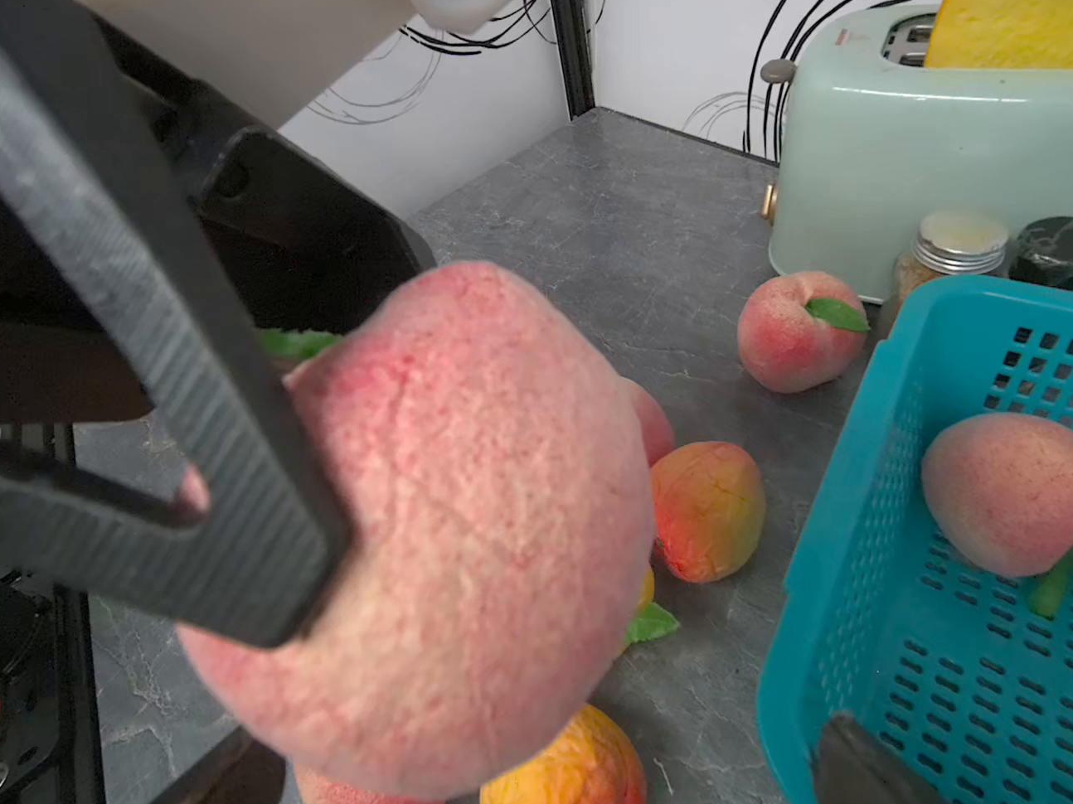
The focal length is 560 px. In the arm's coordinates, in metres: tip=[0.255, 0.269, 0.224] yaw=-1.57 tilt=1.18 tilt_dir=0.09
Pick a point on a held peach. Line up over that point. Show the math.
Held peach: at (458, 527)
Going straight down, the gripper lands at: (551, 686)
Gap right in the image ≈ -0.001 m
Gap up in the image ≈ 0.005 m
Image right, in the arm's axes = (cos(yaw), sin(yaw)) = (cos(-1.57), sin(-1.57)) = (0.001, -1.000)
Image up, in the arm's axes = (-sin(yaw), cos(yaw)) = (1.000, 0.001)
Move = gap right × image right + gap up × image up = -0.001 × (0.001, -1.000) + 0.005 × (1.000, 0.001) = (0.005, 0.001) m
Goal = tip + move = (0.255, 0.269) + (0.005, 0.001) = (0.260, 0.270) m
Length of the move = √(0.005² + 0.001²) = 0.005 m
Lined up already (within 0.02 m)? 0.005 < 0.02, so yes
